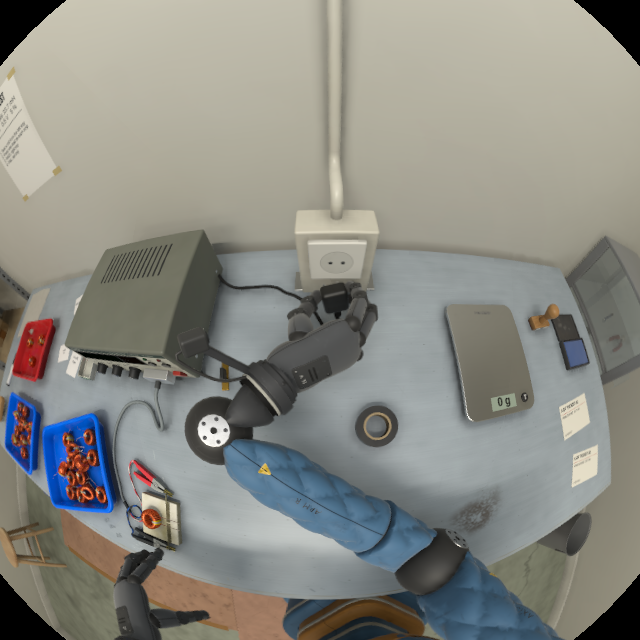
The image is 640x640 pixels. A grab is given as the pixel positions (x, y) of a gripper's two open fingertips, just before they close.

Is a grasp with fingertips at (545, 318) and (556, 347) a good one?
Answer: No

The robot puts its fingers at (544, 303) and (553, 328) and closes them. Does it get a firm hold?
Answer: Yes

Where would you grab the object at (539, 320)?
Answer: [[544, 305], [553, 325]]

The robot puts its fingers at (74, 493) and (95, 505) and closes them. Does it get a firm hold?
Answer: No

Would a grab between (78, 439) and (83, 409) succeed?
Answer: Yes

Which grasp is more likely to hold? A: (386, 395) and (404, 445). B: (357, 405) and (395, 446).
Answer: B

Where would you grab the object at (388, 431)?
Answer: [[368, 400], [381, 452]]

